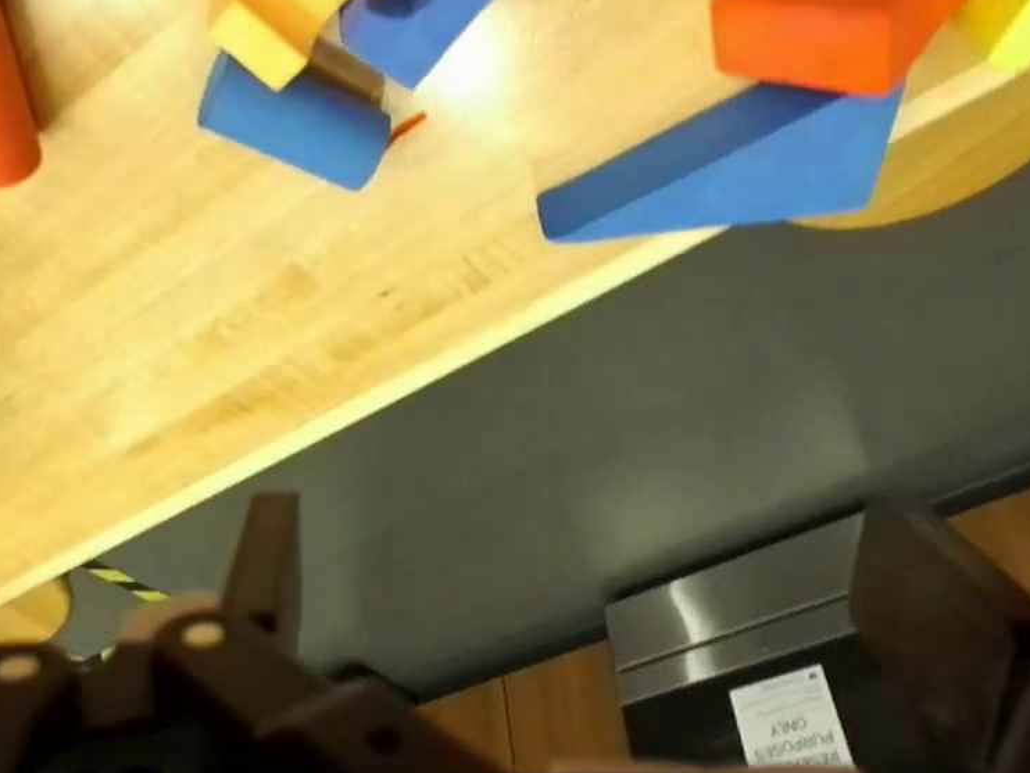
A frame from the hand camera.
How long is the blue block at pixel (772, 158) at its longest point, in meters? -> 0.130 meters
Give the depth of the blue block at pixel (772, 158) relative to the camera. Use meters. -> 0.446 meters
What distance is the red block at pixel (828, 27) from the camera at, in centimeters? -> 40.0 centimeters
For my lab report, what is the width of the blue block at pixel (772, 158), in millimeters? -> 52 millimeters
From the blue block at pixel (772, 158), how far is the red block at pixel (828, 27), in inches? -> 2.4 inches
